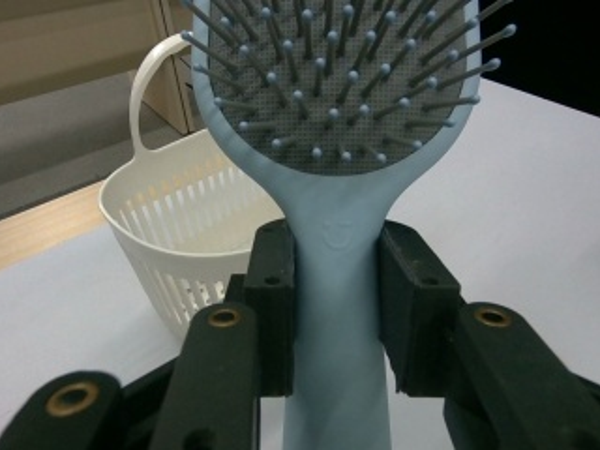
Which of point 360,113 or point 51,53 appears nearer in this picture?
point 360,113

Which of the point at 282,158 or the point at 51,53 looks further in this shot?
the point at 51,53

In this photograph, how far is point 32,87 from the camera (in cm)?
136.1

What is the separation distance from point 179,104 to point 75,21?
504 millimetres

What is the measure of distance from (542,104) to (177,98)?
1.55 m

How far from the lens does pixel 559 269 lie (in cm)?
30.4

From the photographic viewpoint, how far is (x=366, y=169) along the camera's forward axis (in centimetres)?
9.0

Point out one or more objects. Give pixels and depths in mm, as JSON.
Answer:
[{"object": "basket", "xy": [175, 233], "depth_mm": 271}]

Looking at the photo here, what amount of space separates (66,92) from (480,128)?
2332 millimetres

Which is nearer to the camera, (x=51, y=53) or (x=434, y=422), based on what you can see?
(x=434, y=422)

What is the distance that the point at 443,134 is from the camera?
89 millimetres

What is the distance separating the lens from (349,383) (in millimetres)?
92

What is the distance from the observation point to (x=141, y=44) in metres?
1.50

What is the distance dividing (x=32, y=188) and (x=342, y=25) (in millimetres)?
1798

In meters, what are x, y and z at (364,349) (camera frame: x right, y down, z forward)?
(0.015, 0.029, 0.093)

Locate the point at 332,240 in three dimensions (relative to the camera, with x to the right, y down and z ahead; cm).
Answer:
(0.7, 0.4, 9.3)

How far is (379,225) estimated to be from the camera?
0.311 ft

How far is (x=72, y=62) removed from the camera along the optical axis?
1389mm
